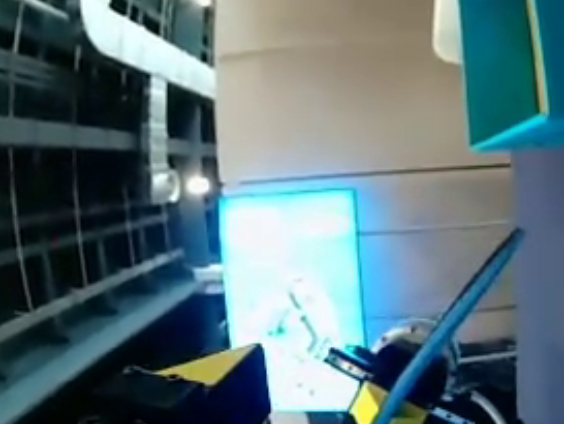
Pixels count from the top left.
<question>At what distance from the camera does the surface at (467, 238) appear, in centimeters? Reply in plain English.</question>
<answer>The surface at (467, 238) appears at a camera distance of 196.4 centimeters.</answer>
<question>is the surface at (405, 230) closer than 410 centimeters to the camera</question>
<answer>yes</answer>
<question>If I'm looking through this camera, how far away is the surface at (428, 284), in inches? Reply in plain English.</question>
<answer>From where the picture was taken, the surface at (428, 284) is about 80.3 inches away.</answer>
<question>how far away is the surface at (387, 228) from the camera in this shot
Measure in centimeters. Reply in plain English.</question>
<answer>The surface at (387, 228) appears at a camera distance of 203.9 centimeters.</answer>
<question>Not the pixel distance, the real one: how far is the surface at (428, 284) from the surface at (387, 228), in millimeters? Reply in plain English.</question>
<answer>The 3D distance between the surface at (428, 284) and the surface at (387, 228) comes to 352 millimeters.</answer>
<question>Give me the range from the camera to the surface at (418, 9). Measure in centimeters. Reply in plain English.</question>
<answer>The camera sees the surface at (418, 9) at a depth of 188.4 centimeters.</answer>
